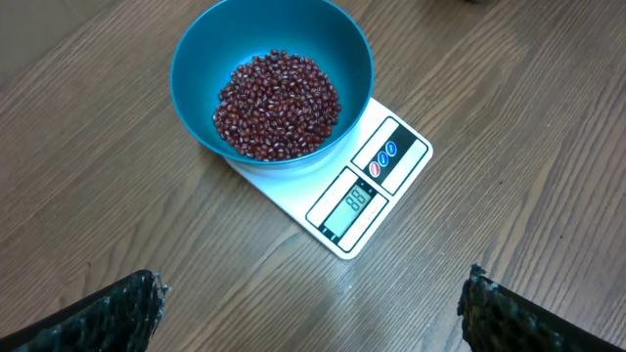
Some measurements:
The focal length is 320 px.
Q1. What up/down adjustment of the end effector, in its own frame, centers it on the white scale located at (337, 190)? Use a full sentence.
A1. The TCP, moving up or down in the end effector's frame to center on the white scale located at (337, 190), needs to go 77mm down.

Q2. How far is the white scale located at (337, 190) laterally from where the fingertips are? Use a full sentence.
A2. To be in line with the white scale, the fingertips should slide 23mm right.

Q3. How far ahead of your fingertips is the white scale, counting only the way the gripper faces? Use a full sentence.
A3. The axial distance from the jaws to the white scale is 204mm.

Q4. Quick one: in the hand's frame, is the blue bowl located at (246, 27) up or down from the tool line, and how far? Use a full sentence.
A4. The gripper's vertical error to the blue bowl located at (246, 27), expressed in its own frame, is 67mm up.

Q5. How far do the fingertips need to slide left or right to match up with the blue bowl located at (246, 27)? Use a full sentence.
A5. Compared with the fingertips, the blue bowl sits off to the side by 65mm left.

